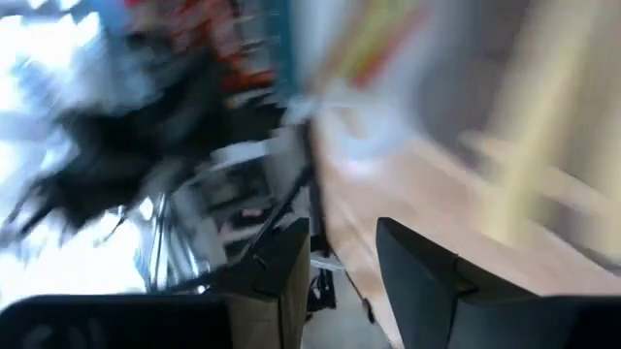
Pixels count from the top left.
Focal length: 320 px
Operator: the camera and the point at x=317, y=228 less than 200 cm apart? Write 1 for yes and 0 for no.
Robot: 1
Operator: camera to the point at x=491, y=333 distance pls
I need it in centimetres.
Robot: Estimated at 4.8 cm.
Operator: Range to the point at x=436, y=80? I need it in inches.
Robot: I'd say 10.1 in.
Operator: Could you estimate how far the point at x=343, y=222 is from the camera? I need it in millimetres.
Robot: Roughly 676 mm from the viewpoint.
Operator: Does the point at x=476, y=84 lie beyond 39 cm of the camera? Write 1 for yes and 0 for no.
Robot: 0
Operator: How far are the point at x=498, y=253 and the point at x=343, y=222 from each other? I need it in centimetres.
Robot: Somewhere around 43.0 cm.
